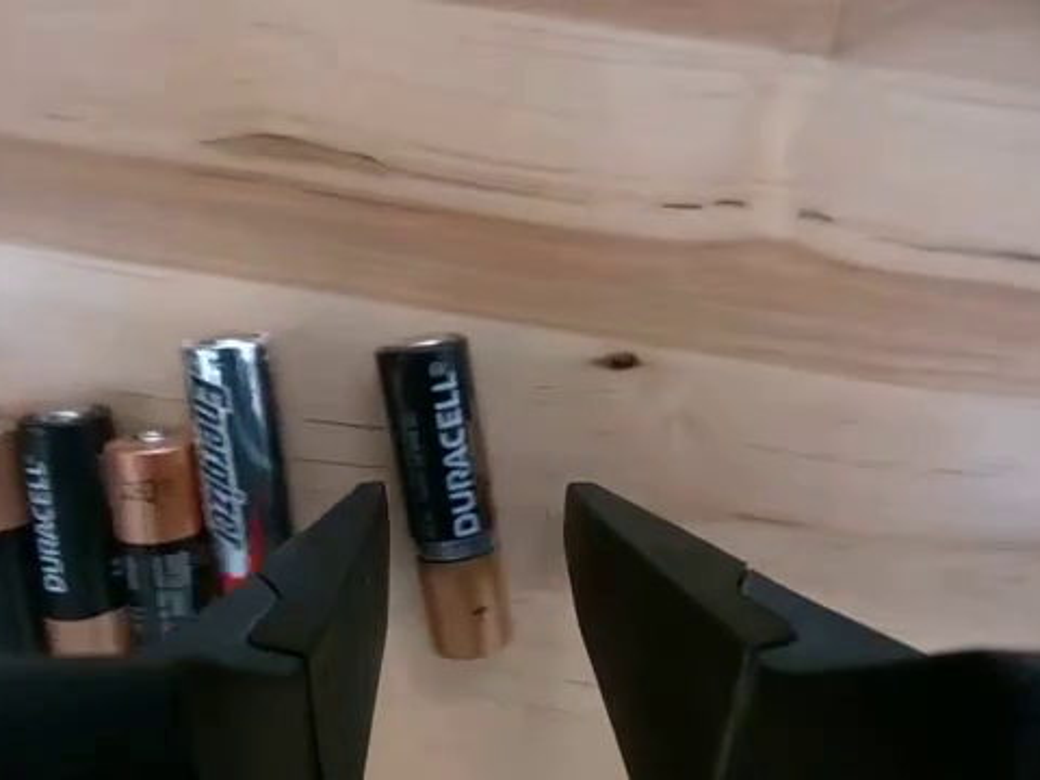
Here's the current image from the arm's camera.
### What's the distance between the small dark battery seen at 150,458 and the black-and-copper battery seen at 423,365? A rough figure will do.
Roughly 4 centimeters

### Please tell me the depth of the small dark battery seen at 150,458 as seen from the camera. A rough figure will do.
Roughly 11 centimeters

